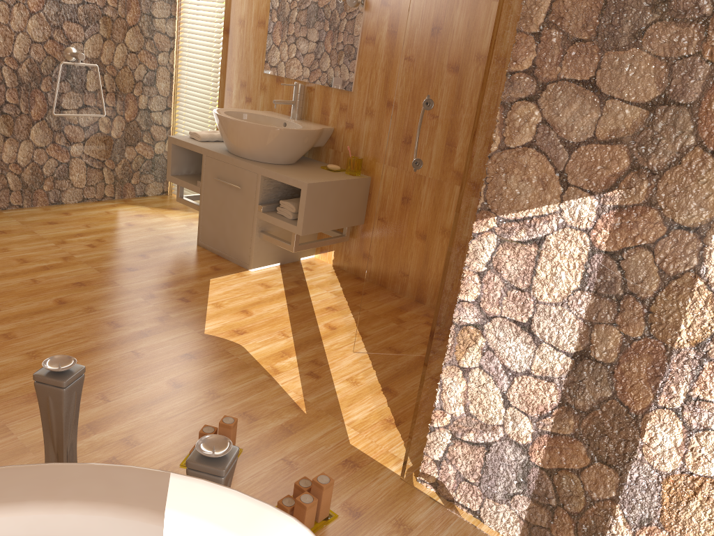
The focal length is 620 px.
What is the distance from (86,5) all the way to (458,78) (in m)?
2.55

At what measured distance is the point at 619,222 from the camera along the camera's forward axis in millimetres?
1357

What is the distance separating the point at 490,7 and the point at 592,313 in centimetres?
127

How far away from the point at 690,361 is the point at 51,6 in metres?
3.67

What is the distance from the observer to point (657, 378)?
1.36 meters

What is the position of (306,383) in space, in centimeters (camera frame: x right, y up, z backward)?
(-19, -44, -234)

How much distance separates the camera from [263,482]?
5.88ft

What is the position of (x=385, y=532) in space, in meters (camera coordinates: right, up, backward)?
(0.08, -0.72, -1.68)

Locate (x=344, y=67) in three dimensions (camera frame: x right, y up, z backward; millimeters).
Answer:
(-69, 1077, -3323)

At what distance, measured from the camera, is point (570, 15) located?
1348mm

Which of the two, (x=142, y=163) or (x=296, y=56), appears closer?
(x=296, y=56)

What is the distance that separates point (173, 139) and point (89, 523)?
315 centimetres

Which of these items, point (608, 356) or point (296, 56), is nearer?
point (608, 356)

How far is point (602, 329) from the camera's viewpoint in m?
1.42

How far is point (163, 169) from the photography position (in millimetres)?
4405

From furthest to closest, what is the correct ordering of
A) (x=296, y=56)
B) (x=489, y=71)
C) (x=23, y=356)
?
(x=296, y=56) > (x=23, y=356) > (x=489, y=71)

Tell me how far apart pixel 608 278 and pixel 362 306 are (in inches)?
49.0

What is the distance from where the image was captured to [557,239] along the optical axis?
145 centimetres

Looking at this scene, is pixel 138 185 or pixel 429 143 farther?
pixel 138 185

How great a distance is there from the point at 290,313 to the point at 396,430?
962 mm

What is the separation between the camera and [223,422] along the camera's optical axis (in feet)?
6.00

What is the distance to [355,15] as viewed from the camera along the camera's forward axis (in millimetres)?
3220

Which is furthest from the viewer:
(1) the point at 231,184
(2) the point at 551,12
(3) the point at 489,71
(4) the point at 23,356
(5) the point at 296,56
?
(5) the point at 296,56
